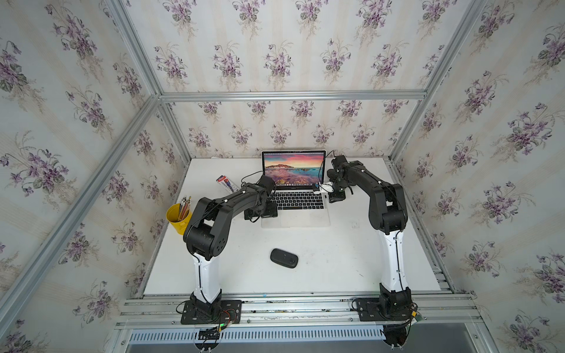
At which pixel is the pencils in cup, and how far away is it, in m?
(184, 206), 0.840 m
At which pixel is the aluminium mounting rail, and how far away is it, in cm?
(134, 313), 75.3 cm
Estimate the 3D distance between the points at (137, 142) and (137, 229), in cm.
34.4
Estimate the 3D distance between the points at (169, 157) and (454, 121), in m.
1.290
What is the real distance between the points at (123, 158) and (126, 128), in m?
0.133
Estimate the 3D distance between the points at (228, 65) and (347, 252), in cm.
91.9
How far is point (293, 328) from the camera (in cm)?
73.4
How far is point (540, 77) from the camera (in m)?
0.595
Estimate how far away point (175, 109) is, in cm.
104.6
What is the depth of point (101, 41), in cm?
66.4
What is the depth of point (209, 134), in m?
1.154
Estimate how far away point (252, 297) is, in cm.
78.4
